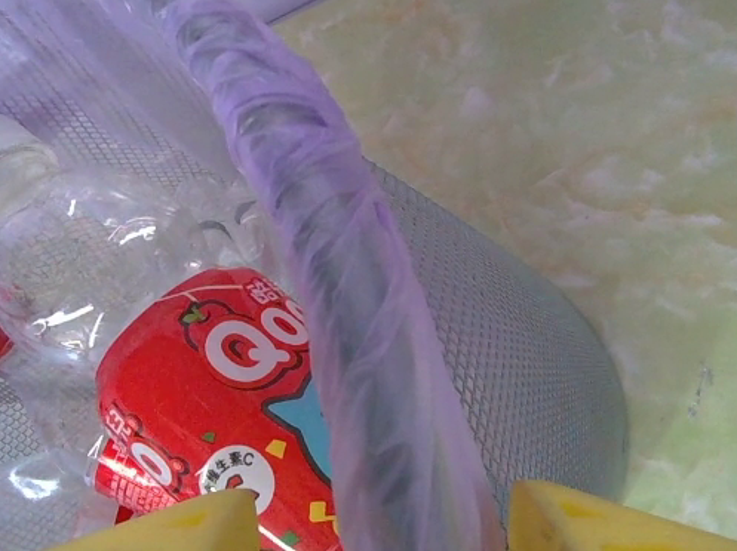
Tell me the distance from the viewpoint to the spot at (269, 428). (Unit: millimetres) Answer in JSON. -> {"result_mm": 133}
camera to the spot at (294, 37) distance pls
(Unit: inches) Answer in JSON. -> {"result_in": 17.8}
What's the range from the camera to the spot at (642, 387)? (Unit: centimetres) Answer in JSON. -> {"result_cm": 29.4}
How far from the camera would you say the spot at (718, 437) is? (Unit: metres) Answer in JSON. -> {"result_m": 0.274}
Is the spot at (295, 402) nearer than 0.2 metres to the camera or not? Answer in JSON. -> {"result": true}
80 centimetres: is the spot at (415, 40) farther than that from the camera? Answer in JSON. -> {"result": false}
